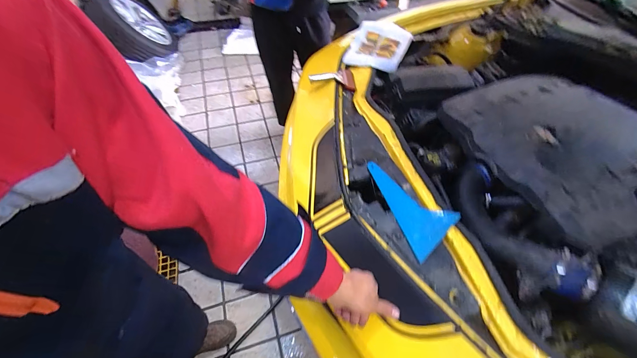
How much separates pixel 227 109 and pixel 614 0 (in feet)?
7.71

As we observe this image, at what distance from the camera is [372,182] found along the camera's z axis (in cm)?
72.1

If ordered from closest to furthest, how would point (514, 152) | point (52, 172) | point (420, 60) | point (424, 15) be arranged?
point (52, 172), point (514, 152), point (420, 60), point (424, 15)

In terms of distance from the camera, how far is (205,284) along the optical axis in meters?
1.36

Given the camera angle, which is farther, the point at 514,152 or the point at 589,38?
the point at 589,38

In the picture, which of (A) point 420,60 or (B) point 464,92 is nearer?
(B) point 464,92

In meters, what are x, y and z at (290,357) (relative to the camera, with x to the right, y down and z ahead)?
(-0.116, 0.752, 1.157)

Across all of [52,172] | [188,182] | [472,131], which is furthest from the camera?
[472,131]

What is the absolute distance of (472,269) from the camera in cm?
58.6

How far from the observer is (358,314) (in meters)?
0.52

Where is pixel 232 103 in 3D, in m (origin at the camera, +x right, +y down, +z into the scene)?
(-0.774, -0.679, 2.472)

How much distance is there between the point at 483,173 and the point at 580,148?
0.21m

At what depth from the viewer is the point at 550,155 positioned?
27.36 inches

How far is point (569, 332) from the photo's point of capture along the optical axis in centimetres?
77.4

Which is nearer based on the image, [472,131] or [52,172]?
[52,172]

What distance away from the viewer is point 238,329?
3.954 ft

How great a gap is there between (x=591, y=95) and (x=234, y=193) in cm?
106.5

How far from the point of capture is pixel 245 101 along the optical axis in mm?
2458

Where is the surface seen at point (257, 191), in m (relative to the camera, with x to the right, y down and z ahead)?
(-0.077, 0.016, 0.345)

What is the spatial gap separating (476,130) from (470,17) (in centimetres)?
75.8

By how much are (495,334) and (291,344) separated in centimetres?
89.9

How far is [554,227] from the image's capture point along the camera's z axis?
2.247 feet

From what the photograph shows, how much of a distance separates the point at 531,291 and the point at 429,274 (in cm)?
21.1
